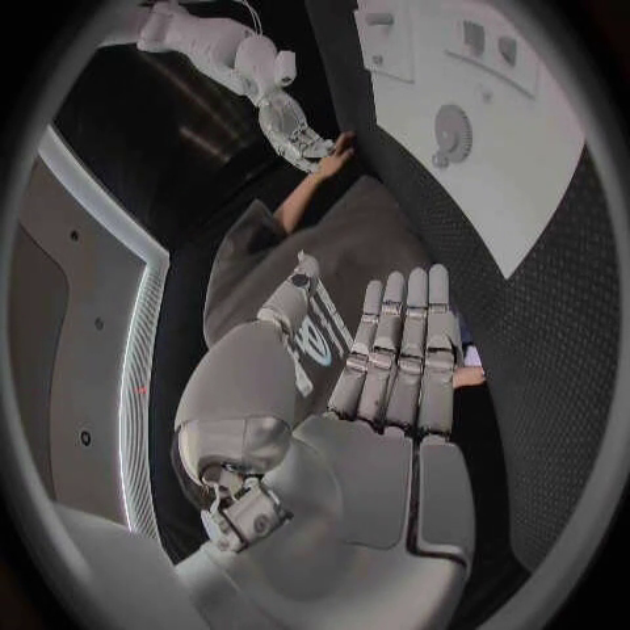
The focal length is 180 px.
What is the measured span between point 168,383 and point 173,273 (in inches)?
28.27

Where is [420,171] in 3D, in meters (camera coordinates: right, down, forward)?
(0.186, -0.208, 0.250)

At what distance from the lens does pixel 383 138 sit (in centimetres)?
31.6

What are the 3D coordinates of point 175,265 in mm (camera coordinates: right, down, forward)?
(-1128, -315, 1139)

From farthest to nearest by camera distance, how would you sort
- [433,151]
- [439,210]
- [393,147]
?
1. [393,147]
2. [439,210]
3. [433,151]

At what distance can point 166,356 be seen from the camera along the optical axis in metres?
0.84

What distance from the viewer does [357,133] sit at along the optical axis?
43.7 centimetres

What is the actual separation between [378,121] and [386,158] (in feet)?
0.25

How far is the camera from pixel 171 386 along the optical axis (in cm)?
74.2

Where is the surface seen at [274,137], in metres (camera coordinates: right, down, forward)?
(-0.100, -0.337, 0.336)

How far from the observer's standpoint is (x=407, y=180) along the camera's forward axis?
12.17 inches

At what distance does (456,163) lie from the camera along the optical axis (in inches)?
6.27

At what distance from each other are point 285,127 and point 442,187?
37.2cm

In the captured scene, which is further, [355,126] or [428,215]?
[355,126]

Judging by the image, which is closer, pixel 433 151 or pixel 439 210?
pixel 433 151

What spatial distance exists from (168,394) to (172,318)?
15.22 inches

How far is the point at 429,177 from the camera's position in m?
0.23

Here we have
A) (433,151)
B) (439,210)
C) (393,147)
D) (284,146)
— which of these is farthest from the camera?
(284,146)

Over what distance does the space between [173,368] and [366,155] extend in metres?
1.16

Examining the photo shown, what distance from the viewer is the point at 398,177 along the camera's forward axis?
341 millimetres

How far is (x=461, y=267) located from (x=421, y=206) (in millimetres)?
128

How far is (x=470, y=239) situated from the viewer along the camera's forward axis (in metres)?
0.19
